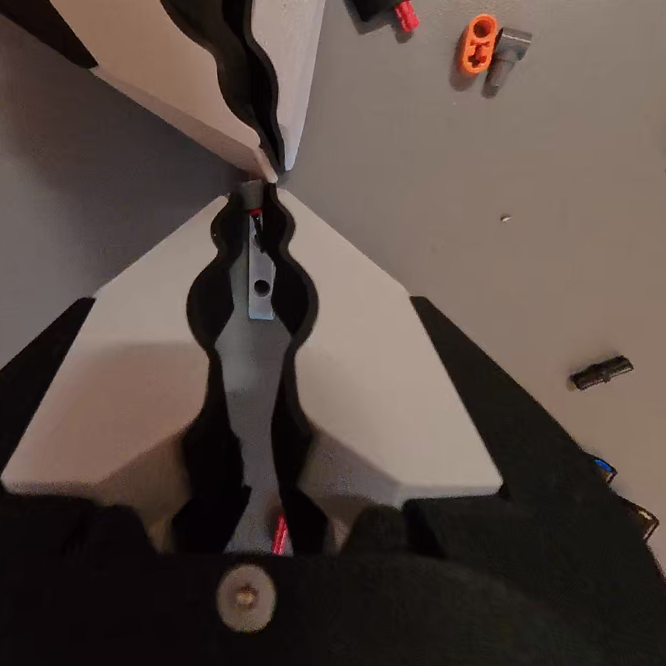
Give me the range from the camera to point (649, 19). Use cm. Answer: 14.3
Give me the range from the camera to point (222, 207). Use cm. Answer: 11.6
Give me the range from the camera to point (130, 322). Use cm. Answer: 8.4
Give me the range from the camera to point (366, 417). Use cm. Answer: 7.7
